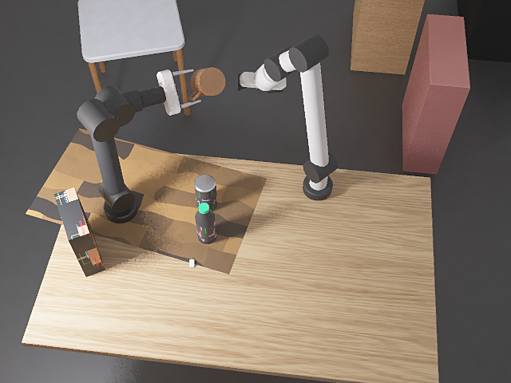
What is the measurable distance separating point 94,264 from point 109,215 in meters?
0.182

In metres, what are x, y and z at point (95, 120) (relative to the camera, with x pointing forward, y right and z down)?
(1.650, -0.410, -0.181)

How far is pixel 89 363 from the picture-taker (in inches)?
96.41

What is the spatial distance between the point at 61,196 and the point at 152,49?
3.745 ft

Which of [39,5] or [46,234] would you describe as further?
[39,5]

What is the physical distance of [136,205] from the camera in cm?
201.5

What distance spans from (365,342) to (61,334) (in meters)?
0.850

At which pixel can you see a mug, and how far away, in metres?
(207, 82), 1.831 metres

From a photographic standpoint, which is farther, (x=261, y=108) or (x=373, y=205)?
(x=261, y=108)

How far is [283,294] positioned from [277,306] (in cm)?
4.2

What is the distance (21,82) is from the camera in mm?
3277

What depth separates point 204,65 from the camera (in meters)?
3.346

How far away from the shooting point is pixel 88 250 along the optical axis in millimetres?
1804

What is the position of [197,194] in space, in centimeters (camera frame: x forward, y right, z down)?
(196.5, -17.6, 0.9)

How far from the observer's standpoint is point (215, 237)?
197.6 centimetres

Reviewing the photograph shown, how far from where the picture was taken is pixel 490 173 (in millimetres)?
2950

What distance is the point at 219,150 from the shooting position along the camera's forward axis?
9.935 feet

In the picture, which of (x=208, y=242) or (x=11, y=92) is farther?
(x=11, y=92)

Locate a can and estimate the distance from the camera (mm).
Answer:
[206,191], 1938 mm
